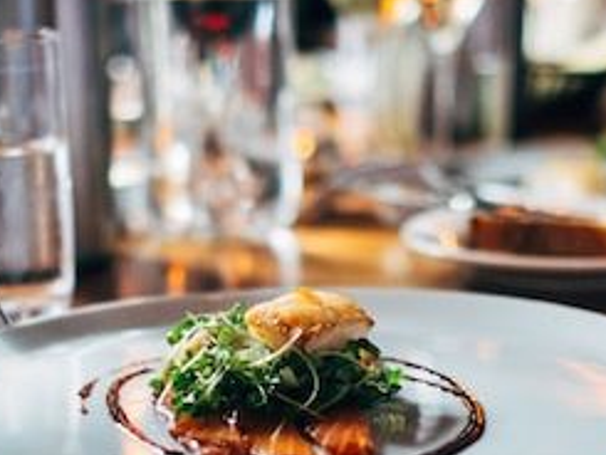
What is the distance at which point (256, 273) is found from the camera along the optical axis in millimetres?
1283

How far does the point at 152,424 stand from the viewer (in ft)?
2.61

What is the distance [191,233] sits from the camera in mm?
1461

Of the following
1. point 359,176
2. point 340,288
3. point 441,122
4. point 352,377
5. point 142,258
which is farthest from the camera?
point 441,122

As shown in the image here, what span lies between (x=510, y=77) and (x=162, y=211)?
33.8 inches

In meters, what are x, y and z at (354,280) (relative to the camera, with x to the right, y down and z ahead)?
(0.04, 0.04, 1.26)

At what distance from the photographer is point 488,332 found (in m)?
0.98

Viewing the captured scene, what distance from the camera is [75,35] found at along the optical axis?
1.30 meters

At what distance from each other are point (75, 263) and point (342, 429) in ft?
1.95

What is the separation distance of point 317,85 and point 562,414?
1.84 m

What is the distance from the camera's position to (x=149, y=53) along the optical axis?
1567 mm

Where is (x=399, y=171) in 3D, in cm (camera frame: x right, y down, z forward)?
(10, -6, 168)

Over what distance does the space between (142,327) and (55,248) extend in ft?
0.61

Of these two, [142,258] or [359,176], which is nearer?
[142,258]

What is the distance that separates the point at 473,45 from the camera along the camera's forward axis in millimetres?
2201

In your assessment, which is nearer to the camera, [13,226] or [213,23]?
[13,226]

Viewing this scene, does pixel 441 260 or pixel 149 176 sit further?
pixel 149 176

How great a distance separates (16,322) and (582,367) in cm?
38

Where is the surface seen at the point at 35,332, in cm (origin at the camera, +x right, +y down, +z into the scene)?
(-16, 6, 95)

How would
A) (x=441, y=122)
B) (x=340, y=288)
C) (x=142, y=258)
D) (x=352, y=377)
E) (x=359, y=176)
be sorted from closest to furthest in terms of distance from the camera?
(x=352, y=377) < (x=340, y=288) < (x=142, y=258) < (x=359, y=176) < (x=441, y=122)

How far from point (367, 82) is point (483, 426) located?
1.50m

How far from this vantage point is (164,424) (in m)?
0.80

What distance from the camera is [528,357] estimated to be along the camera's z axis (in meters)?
0.92
